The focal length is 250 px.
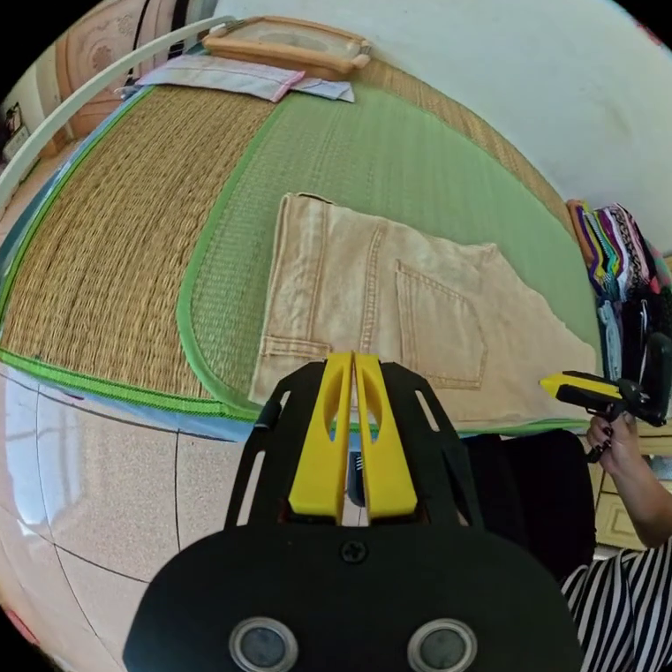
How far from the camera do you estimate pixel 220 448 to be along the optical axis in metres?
0.75

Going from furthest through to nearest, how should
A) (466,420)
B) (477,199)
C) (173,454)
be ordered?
(173,454), (477,199), (466,420)

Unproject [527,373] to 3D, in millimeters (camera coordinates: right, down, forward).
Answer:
(347, 60, 366)

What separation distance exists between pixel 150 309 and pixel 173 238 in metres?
0.09

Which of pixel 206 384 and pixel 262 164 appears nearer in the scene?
pixel 206 384

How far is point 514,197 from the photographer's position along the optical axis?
0.56 m

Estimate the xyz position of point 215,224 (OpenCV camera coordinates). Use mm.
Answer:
(-143, -135, 268)

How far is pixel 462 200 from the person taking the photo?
446 millimetres

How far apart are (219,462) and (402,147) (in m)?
1.02

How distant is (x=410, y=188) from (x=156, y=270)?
40.8cm

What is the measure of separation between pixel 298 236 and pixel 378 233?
0.335 ft

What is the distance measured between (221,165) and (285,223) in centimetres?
14.8

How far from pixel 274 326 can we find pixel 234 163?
25.5 cm

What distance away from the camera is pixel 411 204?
0.39 meters

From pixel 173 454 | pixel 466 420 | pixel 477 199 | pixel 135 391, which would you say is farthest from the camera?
pixel 173 454

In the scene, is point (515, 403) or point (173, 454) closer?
point (515, 403)

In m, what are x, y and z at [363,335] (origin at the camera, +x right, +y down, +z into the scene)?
(0.029, -0.001, 0.269)

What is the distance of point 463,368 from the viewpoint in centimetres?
30.6

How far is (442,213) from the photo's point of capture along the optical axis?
1.345 ft

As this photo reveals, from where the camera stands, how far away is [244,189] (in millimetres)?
291

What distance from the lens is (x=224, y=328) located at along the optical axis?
0.24 metres

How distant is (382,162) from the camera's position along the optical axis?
39.0 cm

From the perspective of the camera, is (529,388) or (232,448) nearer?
(529,388)
